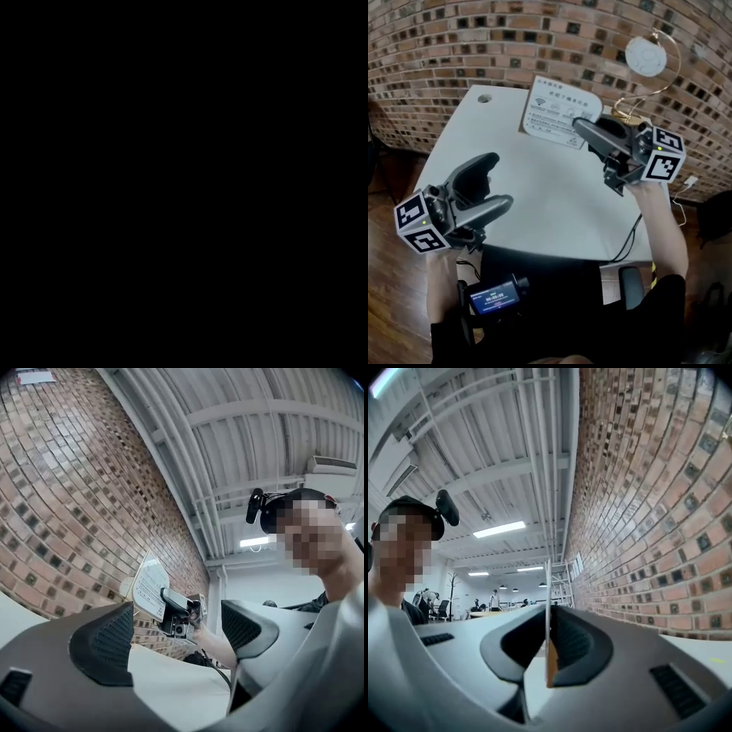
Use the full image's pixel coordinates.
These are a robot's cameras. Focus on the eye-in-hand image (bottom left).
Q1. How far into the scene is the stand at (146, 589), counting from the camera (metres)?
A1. Approximately 0.19 metres

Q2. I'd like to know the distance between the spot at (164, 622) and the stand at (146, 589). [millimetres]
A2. Approximately 130 millimetres

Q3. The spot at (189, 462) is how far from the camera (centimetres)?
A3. Approximately 111 centimetres

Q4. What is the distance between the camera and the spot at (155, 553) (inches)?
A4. Approximately 37 inches

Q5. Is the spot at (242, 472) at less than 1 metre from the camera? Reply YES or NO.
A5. NO

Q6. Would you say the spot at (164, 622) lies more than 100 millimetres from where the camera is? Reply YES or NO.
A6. YES

